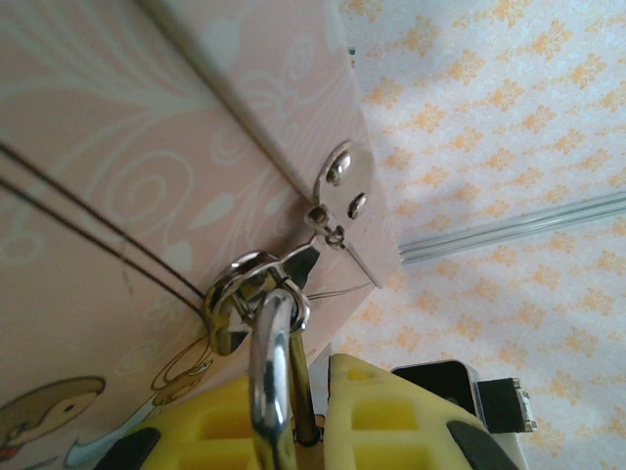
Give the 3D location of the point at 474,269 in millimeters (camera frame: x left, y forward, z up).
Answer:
(-371, 853, -75)

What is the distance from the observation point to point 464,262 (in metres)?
0.870

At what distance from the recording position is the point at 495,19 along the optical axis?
52.7cm

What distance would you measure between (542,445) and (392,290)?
0.390 m

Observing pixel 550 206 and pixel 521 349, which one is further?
pixel 550 206

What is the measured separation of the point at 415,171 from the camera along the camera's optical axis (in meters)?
0.738

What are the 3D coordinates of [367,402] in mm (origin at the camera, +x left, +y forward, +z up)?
(-11, 71, -31)

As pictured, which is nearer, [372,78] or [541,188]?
[372,78]

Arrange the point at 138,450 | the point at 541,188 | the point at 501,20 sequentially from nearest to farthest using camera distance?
the point at 138,450 < the point at 501,20 < the point at 541,188

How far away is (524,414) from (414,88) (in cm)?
53.3

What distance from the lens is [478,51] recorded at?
562mm

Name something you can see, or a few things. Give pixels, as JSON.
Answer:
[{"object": "hasp", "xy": [342, 180]}, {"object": "silver shackle", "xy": [272, 363]}]

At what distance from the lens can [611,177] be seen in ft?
2.559

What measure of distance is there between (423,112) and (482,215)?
33.2cm

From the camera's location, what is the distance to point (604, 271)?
765mm

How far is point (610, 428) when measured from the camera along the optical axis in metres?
0.624

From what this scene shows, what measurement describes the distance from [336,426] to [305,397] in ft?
0.067

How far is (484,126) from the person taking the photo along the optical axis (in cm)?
66.8
